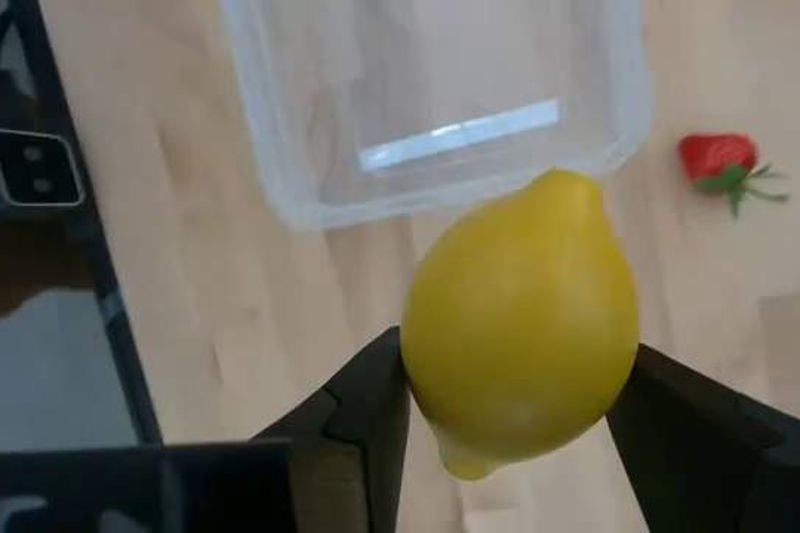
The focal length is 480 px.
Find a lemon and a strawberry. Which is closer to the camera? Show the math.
Lemon: at (522, 317), depth ~ 7.8 cm
Strawberry: at (719, 156), depth ~ 22.6 cm
Comparison: 7.8 < 22.6
Closer to the camera: lemon
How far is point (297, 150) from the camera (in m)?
0.285
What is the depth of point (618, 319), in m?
0.081
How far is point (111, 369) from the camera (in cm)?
32.4
